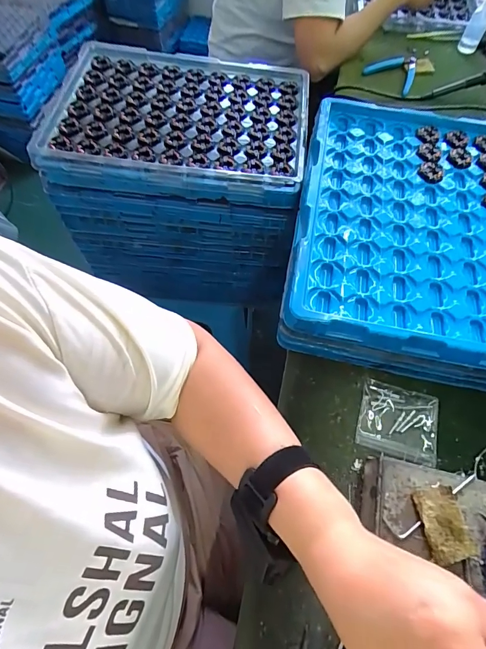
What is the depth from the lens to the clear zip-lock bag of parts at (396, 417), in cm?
38.8
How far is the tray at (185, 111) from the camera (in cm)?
56.4
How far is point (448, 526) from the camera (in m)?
0.289
